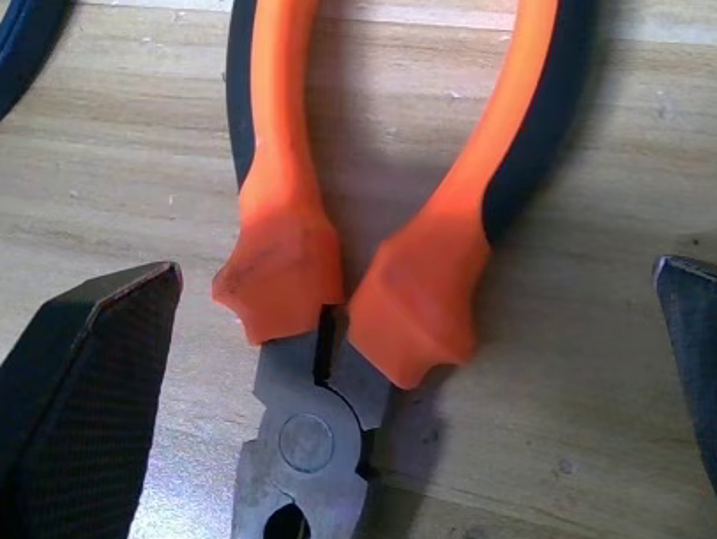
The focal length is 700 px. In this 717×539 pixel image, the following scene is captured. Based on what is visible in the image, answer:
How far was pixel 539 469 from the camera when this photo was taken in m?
0.12

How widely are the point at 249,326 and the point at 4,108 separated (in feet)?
0.26

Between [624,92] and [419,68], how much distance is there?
3.6 centimetres

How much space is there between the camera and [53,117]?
0.15 meters

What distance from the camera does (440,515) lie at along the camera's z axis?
0.389 feet

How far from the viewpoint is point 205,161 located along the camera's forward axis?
0.14m

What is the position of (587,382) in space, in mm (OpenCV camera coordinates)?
(37, 18, 115)

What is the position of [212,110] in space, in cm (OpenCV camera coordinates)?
(-2.9, -3.2, 13.7)

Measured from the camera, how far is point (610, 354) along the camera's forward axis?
0.376ft

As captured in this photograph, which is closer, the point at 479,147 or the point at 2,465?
the point at 2,465

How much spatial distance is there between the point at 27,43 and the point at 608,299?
0.406ft

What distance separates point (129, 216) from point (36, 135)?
3.0cm

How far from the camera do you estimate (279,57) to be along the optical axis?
0.11 m

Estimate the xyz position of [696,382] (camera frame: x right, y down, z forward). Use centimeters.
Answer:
(4.4, 1.5, 9.2)

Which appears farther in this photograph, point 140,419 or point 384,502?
point 384,502

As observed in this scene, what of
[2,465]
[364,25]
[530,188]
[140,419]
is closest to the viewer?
[2,465]

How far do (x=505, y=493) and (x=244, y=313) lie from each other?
52mm

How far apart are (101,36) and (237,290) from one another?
72mm

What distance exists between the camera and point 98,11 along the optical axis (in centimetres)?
14.5

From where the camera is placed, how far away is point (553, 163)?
4.65 inches

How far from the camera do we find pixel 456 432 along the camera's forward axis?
0.12m

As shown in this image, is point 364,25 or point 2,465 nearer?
point 2,465

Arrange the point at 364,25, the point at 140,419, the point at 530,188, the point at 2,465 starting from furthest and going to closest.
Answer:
the point at 364,25, the point at 530,188, the point at 140,419, the point at 2,465
